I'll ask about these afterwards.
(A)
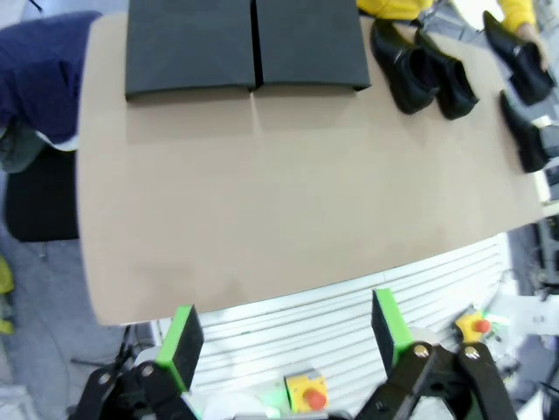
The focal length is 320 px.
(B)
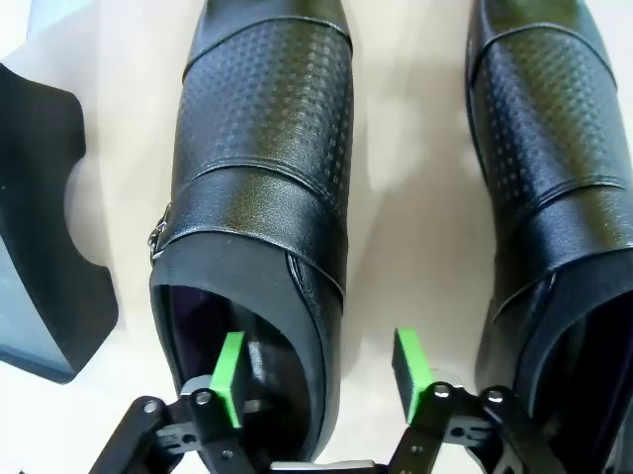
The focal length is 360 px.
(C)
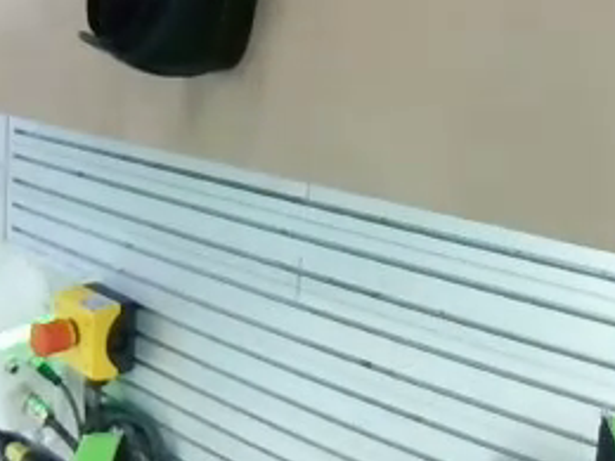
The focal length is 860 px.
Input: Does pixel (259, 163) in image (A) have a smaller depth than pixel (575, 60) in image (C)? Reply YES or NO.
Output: NO
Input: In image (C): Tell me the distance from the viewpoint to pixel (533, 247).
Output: 0.585 metres
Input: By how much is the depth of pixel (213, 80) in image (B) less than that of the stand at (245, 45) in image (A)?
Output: 0.339 metres
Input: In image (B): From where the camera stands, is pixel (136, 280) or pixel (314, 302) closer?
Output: pixel (314, 302)
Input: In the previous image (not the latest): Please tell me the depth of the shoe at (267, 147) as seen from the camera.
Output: 0.124 metres
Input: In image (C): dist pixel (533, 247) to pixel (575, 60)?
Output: 0.204 metres
